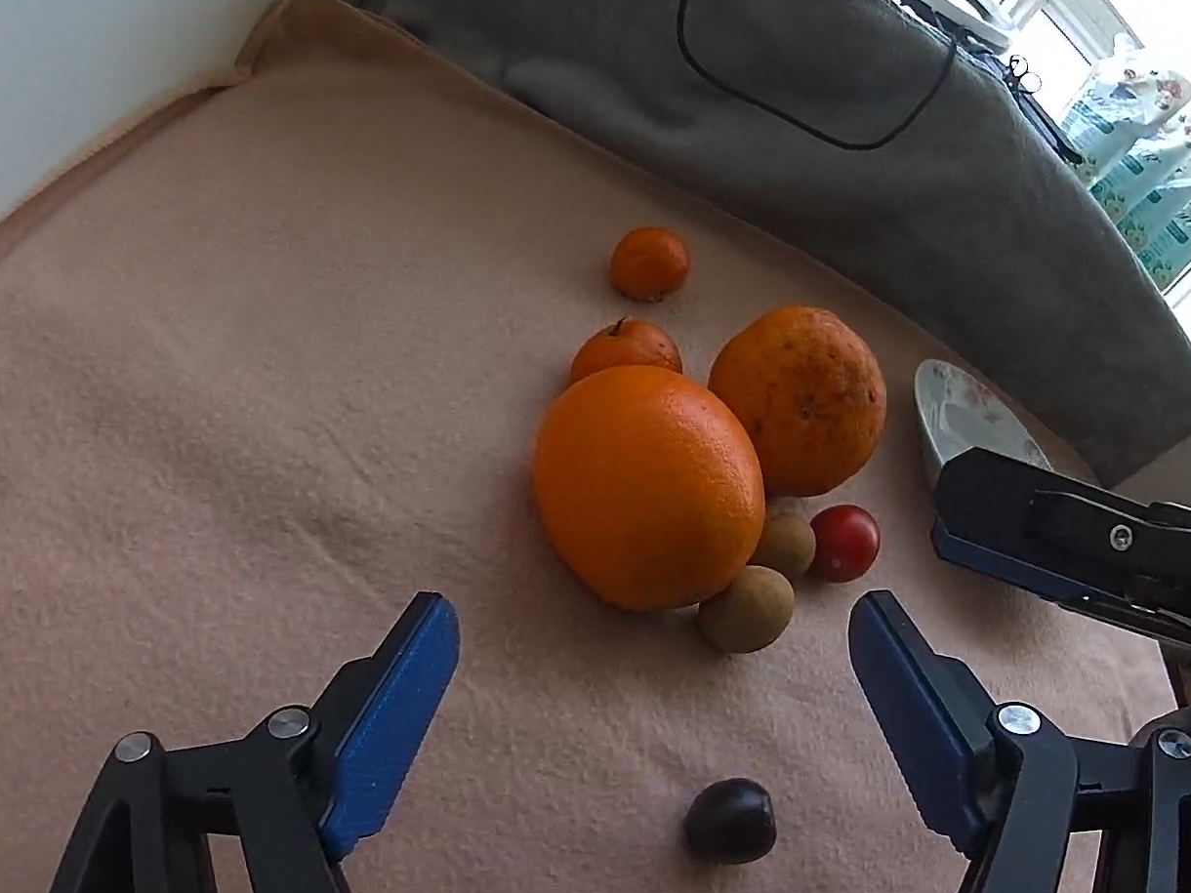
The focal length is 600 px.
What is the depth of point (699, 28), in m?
0.281
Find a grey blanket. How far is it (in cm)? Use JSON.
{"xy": [766, 32], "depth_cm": 27.9}
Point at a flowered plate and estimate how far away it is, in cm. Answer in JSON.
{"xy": [957, 398], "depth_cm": 37.6}
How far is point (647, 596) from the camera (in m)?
0.156
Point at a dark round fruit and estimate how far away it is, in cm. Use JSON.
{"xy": [729, 820], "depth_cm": 13.2}
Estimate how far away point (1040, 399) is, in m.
0.474
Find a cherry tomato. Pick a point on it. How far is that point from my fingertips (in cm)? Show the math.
Where the fingertips would meet: pixel (655, 594), depth ≈ 13.1 cm
Cherry tomato: pixel (846, 542), depth ≈ 22.0 cm
Forward = object depth − fingertip depth = 22.0 − 13.1 = 8.9 cm
Right of the fingertips ≈ 7.3 cm
Down from the fingertips ≈ 0.5 cm
Distance = √(forward² + right² + down²) = √(8.9² + 7.3² + 0.5²) = 11.5 cm
